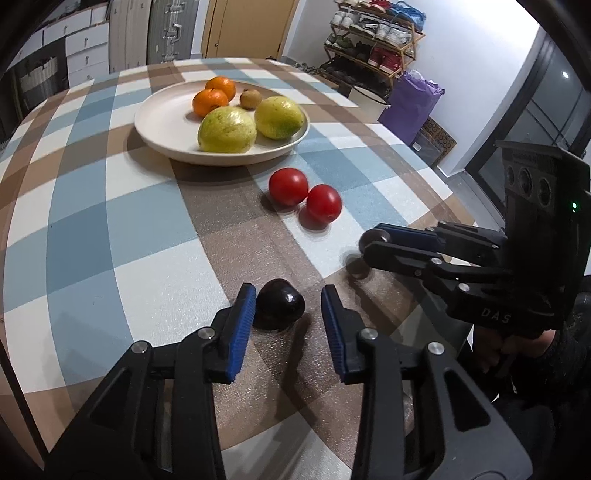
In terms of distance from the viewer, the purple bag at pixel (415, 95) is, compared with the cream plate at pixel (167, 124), farther.
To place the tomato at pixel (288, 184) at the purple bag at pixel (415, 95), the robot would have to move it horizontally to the right in the image.
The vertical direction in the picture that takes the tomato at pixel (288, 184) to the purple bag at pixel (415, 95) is up.
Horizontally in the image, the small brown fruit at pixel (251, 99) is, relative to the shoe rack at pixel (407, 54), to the left.
